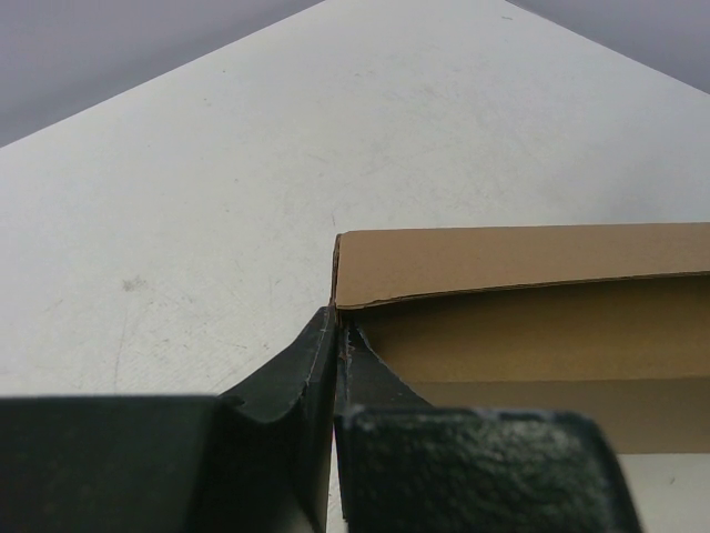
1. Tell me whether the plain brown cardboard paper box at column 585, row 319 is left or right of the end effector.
right
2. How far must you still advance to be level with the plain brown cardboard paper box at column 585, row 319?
0.4 inches
